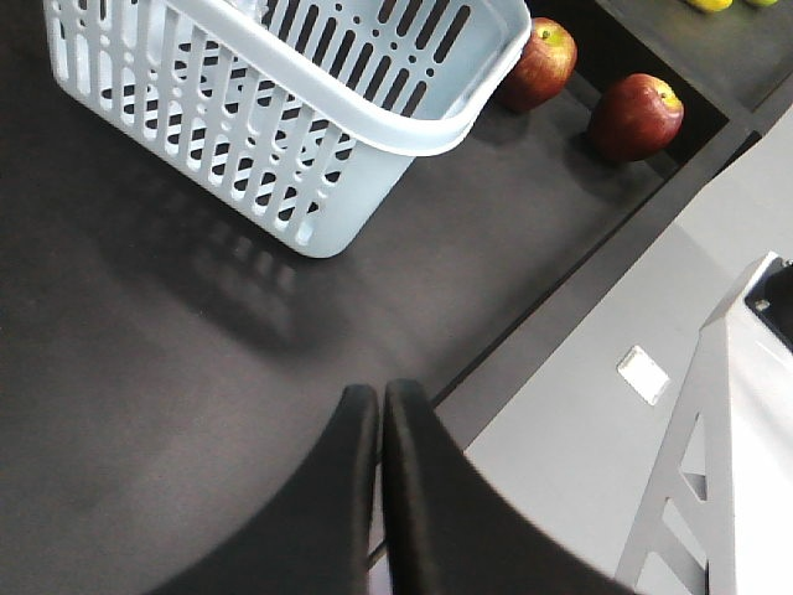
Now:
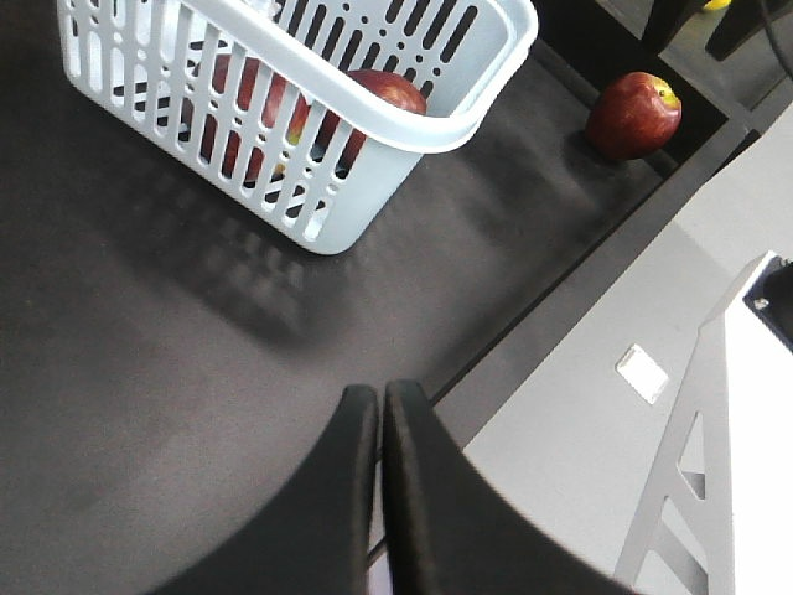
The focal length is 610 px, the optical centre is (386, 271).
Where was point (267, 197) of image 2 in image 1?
[257, 200]
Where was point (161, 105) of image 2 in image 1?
[150, 108]
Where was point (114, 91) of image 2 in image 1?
[103, 93]
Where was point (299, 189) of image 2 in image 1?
[290, 191]
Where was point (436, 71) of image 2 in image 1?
[430, 71]
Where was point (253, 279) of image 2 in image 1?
[245, 283]
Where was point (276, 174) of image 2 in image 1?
[267, 176]
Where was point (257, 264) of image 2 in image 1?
[248, 269]
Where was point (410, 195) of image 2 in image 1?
[406, 197]
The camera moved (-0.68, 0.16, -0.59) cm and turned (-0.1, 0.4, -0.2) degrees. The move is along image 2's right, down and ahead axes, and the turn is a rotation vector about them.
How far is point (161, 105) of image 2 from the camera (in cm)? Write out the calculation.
Match in image 1: (150, 108)
Lens distortion: small
With the camera's turn undone = (150, 108) rotated by (0.1, -0.4, 0.2) degrees = (146, 106)
Disparity in x = 146 - 161 = -15 px
Pixels from centre = 146 - 386 = -240 px
Depth = (focal length · move right - pixels from centre · move ahead) / disparity = (610 · (-0.68) - (-240) · (-0.59)) / (-15) = (-414.8 - 141.6) / (-15) = -556.4 / (-15) = 37.1 cm
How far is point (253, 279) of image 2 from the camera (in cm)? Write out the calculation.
Match in image 1: (245, 283)
Lens distortion: small
With the camera's turn undone = (245, 283) rotated by (0.1, -0.4, 0.2) degrees = (240, 281)
Disparity in x = 240 - 253 = -13 px
Pixels from centre = 240 - 386 = -146 px
Depth = (focal length · move right - pixels from centre · move ahead) / disparity = (610 · (-0.68) - (-146) · (-0.59)) / (-13) = (-414.8 - 86.14) / (-13) = -500.94 / (-13) = 38.5 cm
